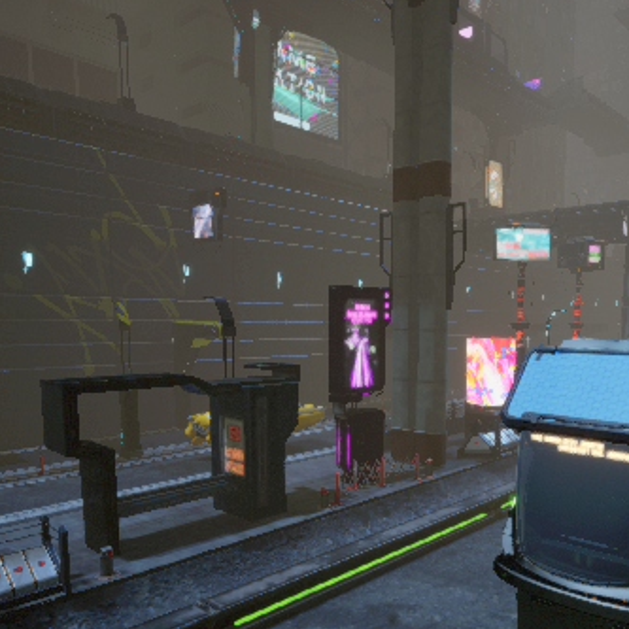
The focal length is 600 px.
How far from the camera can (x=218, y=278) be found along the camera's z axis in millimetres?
31097

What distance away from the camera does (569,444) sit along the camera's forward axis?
7.34m

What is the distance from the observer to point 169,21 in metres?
47.0

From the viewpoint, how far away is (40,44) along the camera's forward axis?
135 ft

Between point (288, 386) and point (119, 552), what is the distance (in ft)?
18.0

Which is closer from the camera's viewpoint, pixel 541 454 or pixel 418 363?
pixel 541 454

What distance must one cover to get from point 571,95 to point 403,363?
48.7m

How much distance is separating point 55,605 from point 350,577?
5.98m

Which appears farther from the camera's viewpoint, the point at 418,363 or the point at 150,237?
the point at 150,237

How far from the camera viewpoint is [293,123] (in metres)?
47.8

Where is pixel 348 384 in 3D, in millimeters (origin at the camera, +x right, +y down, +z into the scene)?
(1111, 2185, 18151)

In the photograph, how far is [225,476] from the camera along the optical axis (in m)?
16.0

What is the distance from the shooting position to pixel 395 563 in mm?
14296

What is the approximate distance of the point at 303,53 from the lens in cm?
4852

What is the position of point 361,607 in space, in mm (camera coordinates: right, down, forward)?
(1029, 6343, 12312)

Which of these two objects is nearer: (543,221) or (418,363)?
(418,363)

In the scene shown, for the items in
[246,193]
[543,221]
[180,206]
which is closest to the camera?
[180,206]

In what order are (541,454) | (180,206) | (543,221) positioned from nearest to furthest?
(541,454) < (180,206) < (543,221)

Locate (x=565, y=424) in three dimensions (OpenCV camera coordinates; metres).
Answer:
(3.20, 1.40, 7.19)

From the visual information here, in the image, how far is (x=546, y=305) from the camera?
53915 mm

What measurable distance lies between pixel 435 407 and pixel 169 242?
1527 centimetres

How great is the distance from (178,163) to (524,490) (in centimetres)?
2592

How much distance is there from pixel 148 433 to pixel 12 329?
670 centimetres
